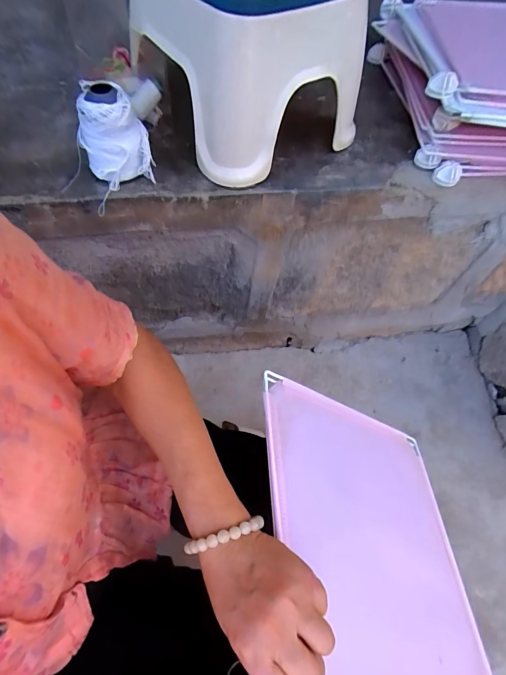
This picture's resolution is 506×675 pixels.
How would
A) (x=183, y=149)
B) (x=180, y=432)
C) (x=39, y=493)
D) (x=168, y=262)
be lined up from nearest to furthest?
(x=39, y=493) → (x=180, y=432) → (x=183, y=149) → (x=168, y=262)

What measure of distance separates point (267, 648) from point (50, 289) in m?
0.288

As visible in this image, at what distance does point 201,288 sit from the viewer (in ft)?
2.195

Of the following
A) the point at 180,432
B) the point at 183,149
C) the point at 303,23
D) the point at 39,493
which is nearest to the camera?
the point at 39,493

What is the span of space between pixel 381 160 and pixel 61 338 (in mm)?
547

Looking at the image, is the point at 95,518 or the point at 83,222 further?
the point at 83,222

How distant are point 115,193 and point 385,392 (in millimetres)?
733

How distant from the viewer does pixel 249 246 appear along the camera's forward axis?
58.3cm

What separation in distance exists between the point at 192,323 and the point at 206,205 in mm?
317

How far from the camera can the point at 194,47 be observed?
48.6cm

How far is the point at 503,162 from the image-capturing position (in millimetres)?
556

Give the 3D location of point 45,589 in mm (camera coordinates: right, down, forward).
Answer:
(-135, 164, 196)

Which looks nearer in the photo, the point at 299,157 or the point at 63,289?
the point at 63,289

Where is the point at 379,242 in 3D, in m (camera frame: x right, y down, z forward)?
(0.217, -0.161, 0.655)

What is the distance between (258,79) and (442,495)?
84.9 centimetres

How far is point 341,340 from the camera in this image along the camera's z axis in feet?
3.135

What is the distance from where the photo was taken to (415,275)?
76.2 centimetres

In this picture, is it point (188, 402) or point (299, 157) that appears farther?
point (299, 157)

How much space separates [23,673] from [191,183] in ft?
1.813

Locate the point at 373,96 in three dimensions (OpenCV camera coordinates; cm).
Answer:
(19.5, -40.1, 65.0)

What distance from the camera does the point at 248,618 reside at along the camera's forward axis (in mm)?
221

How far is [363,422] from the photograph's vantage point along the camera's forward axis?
0.486m

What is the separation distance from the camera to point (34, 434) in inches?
8.05
